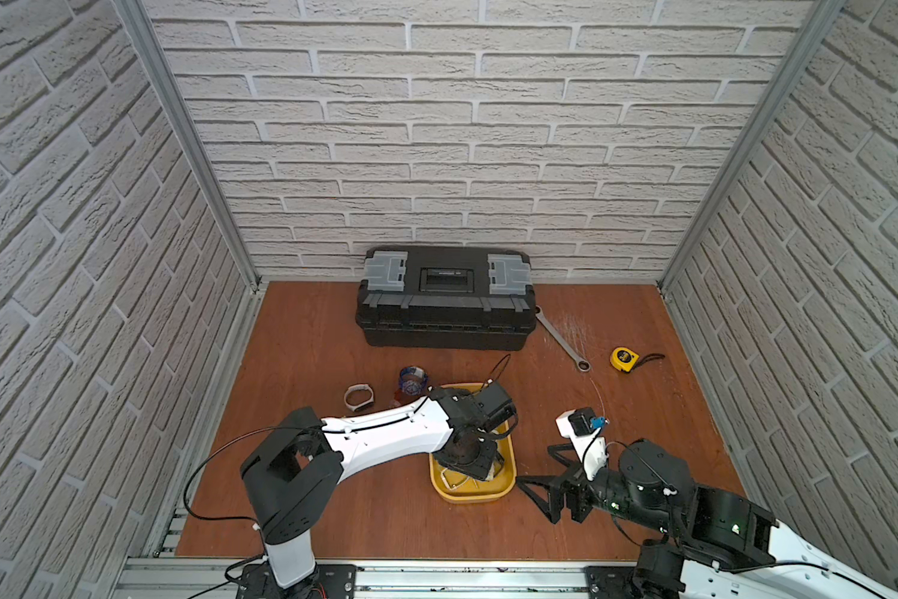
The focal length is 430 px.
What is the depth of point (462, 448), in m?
0.635
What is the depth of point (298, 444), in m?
0.513
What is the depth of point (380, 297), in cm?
96.0
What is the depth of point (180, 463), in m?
0.942
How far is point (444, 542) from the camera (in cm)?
81.3
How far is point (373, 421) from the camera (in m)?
0.530
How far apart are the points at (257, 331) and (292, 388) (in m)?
0.213
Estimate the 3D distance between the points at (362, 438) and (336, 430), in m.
0.031
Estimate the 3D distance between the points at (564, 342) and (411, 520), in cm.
56.4
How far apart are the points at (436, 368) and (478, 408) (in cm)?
38.1
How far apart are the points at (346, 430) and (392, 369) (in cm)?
55.8
